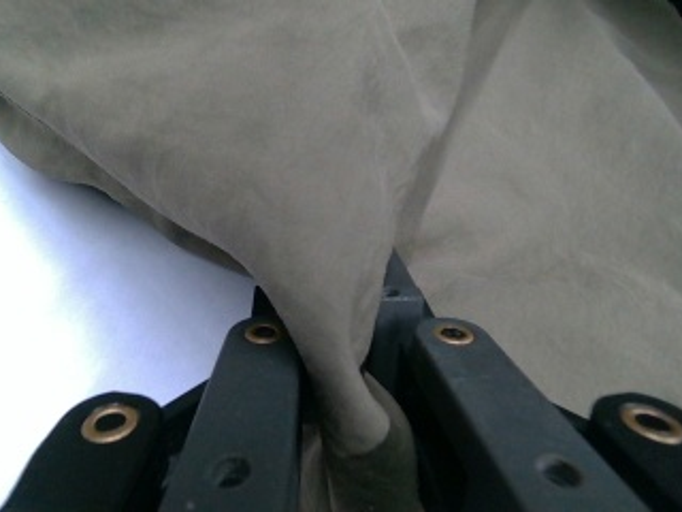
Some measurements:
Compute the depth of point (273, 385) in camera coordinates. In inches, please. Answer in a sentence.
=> Point (273, 385) sits about 2.6 inches away.
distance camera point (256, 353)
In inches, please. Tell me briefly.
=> Roughly 2.9 inches from the viewpoint.
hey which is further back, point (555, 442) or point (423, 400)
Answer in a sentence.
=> That would be point (423, 400).
